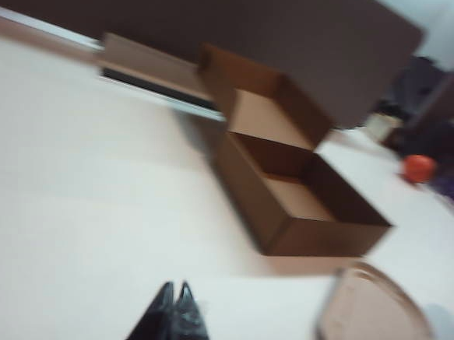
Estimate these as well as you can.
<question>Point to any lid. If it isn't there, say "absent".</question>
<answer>(372, 305)</answer>
